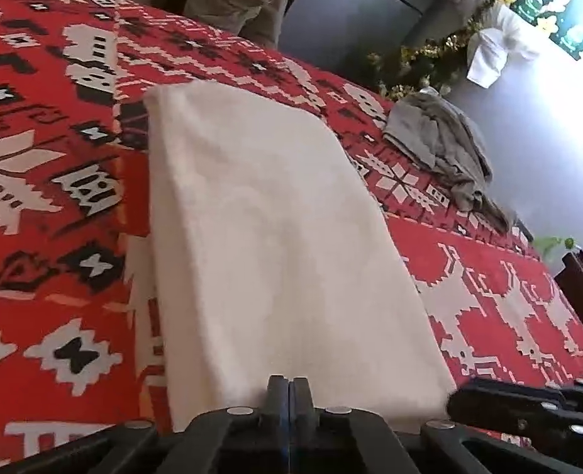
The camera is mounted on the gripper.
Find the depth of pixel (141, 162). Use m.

0.269 m.

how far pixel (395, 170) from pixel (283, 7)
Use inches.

34.6 in.

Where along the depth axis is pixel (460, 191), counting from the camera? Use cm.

51.3 cm.

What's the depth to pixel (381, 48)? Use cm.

176.3 cm.

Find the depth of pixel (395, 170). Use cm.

48.5 cm.

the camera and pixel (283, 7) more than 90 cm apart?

Yes.

